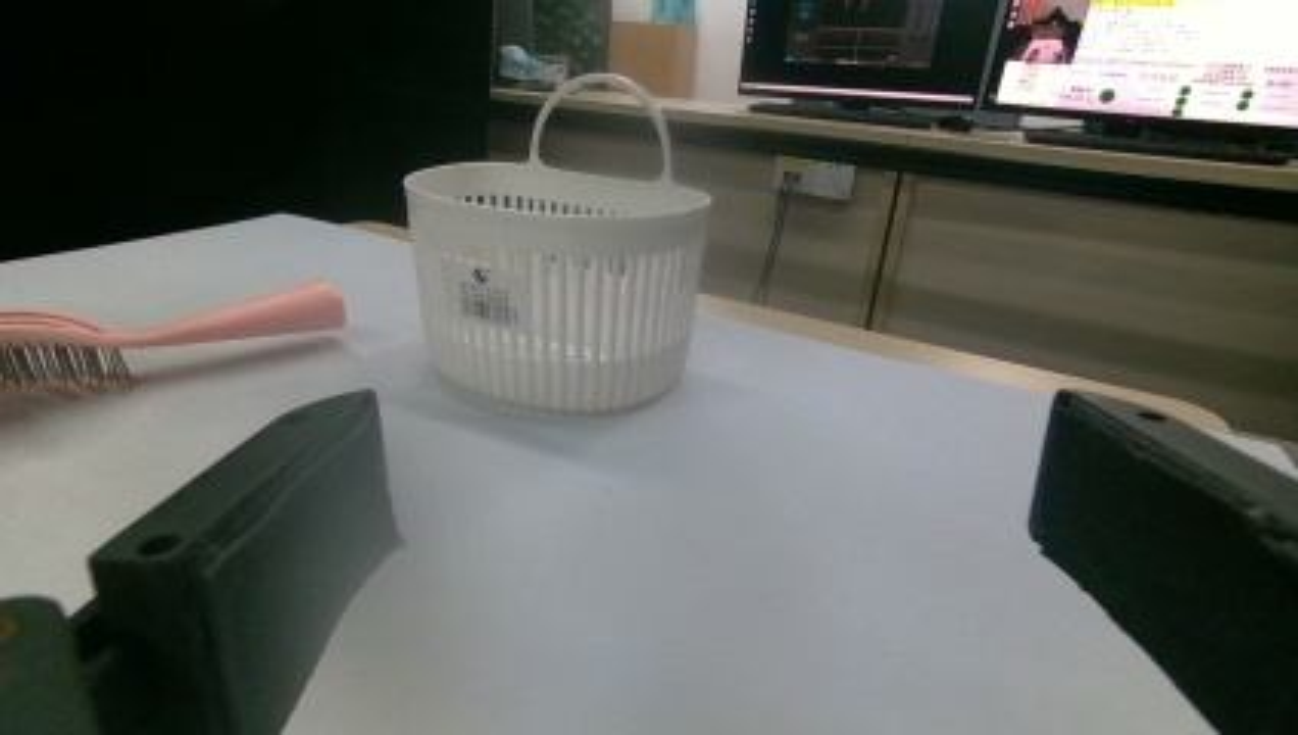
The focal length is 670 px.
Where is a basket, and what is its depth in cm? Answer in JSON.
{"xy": [558, 283], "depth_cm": 29.7}
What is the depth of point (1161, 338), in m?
1.303
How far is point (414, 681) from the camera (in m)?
0.188
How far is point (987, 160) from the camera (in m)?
1.292
